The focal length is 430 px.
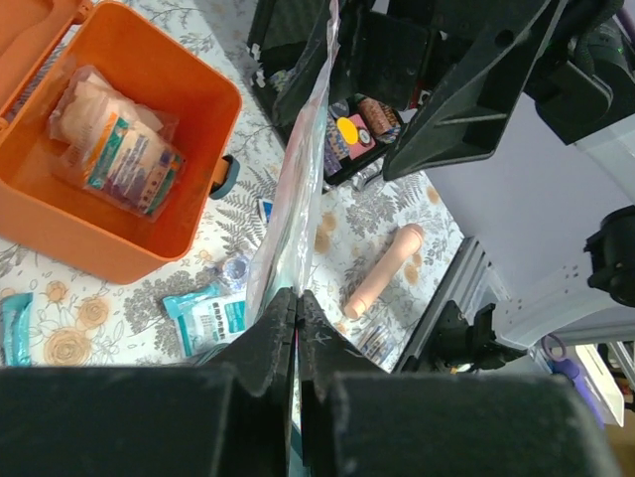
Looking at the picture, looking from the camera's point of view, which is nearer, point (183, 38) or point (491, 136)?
point (491, 136)

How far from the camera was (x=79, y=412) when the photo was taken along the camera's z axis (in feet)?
0.100

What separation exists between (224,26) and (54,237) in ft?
1.481

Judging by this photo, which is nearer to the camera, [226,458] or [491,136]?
[226,458]

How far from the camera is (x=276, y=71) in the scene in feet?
2.100

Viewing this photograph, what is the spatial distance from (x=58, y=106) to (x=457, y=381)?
499mm

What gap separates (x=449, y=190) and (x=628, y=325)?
42.3 cm

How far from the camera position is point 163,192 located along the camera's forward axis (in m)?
0.476

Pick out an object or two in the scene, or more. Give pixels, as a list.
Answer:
- clear bag (299, 199)

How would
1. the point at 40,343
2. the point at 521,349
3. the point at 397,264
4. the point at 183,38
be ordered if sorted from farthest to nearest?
the point at 397,264 > the point at 521,349 > the point at 183,38 > the point at 40,343

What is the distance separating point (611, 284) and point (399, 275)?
1.138 ft

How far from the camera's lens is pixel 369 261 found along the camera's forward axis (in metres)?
0.713

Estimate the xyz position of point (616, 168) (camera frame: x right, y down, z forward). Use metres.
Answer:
(0.243, -0.057, 0.355)

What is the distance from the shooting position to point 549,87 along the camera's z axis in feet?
0.964

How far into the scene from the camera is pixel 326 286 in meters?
0.632

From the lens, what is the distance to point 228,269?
0.511 metres

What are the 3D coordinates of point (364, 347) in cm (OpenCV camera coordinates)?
(7.0, 16.3, 64.2)

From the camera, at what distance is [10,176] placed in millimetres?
389
